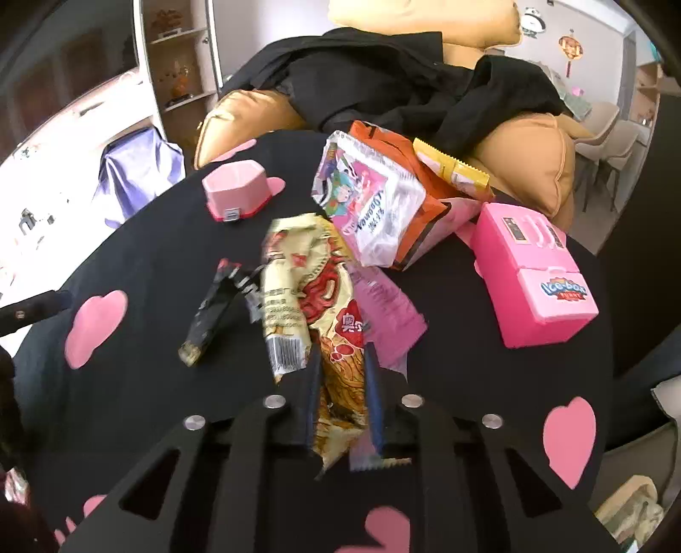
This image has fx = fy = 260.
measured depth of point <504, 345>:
0.158 m.
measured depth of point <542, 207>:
0.265 m.
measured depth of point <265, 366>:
0.150 m.
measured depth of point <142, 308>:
0.170 m.
